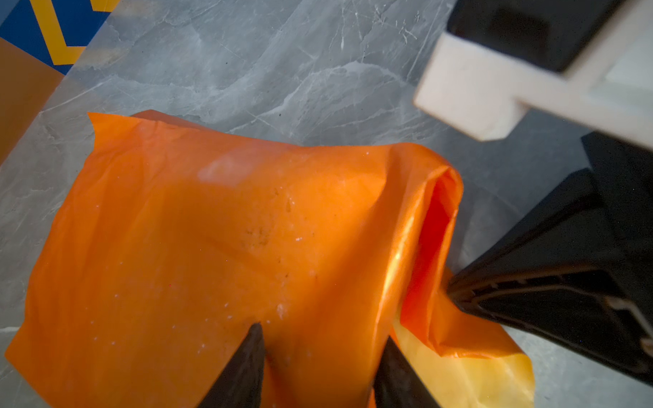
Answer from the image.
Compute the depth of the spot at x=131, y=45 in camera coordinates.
about 27.2 cm
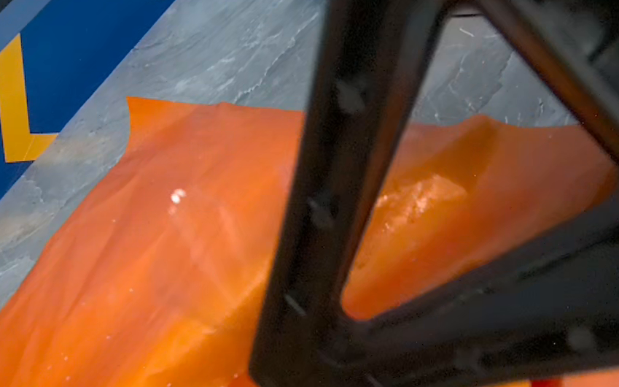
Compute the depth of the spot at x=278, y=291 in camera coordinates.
about 7.1 cm
